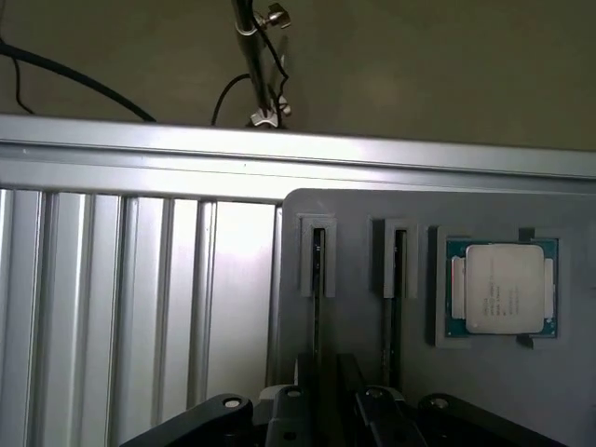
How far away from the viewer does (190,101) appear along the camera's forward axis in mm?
1049

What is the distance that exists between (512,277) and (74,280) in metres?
0.21

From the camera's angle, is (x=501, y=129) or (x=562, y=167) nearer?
(x=562, y=167)

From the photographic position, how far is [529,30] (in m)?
1.09

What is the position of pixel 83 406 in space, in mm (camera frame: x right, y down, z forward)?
(-109, 91, 185)

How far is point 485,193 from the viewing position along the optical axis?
0.605 feet

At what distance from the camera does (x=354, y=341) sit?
181 millimetres

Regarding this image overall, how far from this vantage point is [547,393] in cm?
18.4

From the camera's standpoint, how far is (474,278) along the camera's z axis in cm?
17.0

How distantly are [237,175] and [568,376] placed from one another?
0.20 m

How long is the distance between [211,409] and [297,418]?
0.02 meters

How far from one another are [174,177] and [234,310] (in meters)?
0.07

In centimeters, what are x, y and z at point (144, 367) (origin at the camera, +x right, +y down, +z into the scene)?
(-7.9, 7.2, 18.7)

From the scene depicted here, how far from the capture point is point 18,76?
103.6 cm

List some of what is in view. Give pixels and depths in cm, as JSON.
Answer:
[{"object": "ram", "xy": [318, 284], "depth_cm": 16.1}, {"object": "uncovered grey holder", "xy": [363, 209], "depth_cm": 18.2}]

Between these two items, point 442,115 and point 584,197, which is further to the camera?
point 442,115

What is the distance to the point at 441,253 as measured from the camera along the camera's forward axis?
0.568 ft

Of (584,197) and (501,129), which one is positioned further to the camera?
(501,129)
